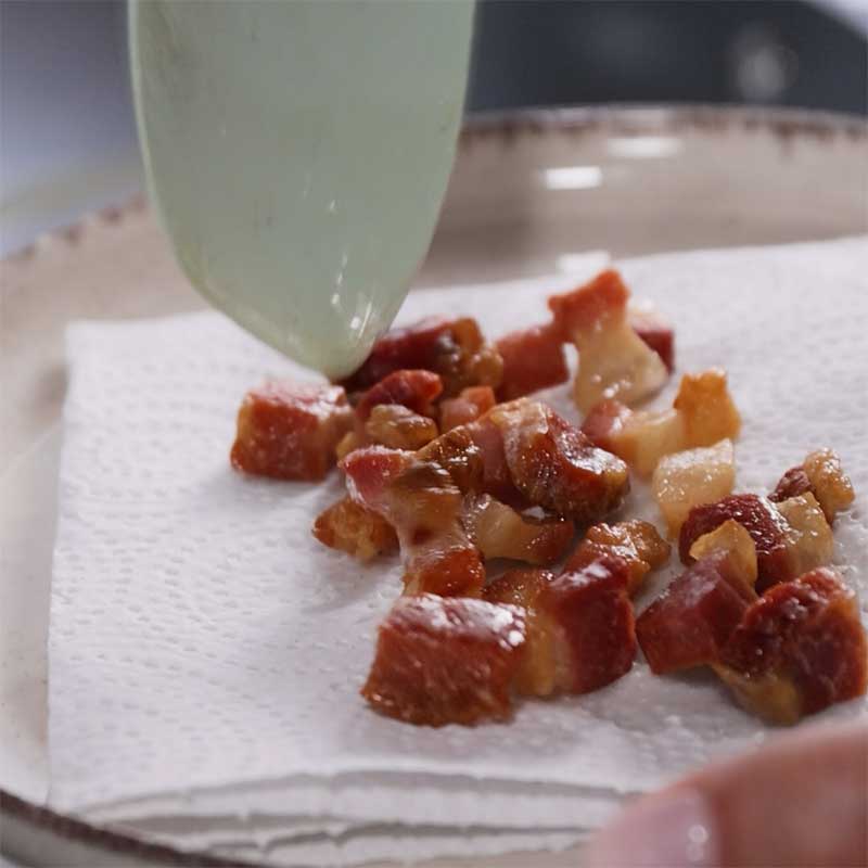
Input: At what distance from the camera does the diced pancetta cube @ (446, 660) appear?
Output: 0.204m
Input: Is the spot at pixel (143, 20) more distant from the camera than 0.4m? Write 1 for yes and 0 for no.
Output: 0
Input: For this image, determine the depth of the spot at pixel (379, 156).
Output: 0.228m
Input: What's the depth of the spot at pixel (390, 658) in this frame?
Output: 0.206m
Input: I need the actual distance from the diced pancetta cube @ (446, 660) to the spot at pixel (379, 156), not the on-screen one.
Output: 0.053m
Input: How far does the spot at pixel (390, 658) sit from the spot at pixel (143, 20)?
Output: 0.066m
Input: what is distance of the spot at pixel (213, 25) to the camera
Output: 0.218m
